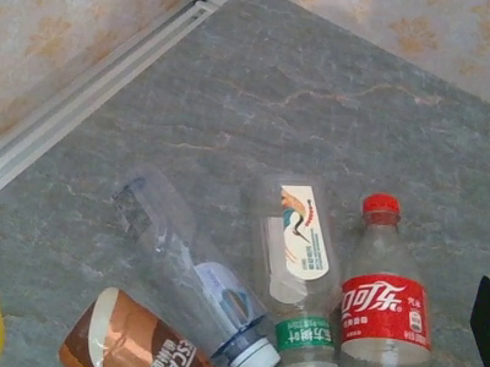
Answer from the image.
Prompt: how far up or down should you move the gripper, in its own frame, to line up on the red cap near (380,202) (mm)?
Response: down 166 mm

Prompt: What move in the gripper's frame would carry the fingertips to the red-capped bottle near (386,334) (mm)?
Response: right 103 mm / down 199 mm / forward 164 mm

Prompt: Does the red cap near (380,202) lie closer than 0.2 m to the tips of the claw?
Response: no

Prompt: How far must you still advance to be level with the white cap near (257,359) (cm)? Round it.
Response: 15 cm

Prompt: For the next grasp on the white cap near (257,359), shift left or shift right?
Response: right

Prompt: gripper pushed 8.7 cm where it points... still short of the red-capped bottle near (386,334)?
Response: yes

